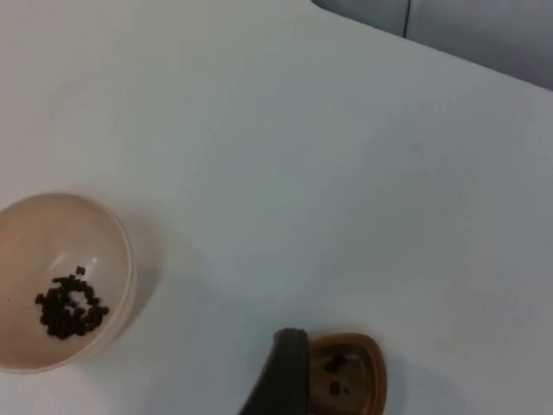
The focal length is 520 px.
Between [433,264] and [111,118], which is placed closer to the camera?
[433,264]

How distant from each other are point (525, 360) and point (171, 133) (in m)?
0.373

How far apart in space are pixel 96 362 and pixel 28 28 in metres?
0.389

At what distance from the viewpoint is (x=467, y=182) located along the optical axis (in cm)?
47.1

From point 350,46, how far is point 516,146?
0.189m

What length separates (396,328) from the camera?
43.1cm

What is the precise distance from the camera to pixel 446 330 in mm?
427

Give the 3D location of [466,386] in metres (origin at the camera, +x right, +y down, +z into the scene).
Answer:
(0.147, 0.126, 0.410)

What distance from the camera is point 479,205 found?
1.517 feet

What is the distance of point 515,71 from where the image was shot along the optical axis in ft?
1.772

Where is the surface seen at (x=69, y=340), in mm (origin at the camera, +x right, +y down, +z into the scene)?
(-177, 101, 457)

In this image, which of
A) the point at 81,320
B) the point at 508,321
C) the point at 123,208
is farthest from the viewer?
the point at 123,208

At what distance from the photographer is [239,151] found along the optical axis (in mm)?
509

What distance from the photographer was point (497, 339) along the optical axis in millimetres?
420

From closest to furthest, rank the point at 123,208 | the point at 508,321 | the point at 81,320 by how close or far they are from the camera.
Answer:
the point at 508,321, the point at 81,320, the point at 123,208

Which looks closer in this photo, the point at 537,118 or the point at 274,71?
the point at 537,118

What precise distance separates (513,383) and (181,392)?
261mm

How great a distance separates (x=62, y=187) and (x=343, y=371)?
31.7cm

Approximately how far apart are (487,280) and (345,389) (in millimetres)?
148

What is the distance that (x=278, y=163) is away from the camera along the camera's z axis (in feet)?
1.639

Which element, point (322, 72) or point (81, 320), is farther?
point (322, 72)

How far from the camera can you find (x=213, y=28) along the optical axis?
0.569 meters

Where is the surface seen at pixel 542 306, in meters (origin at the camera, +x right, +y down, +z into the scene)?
(0.213, 0.067, 0.425)
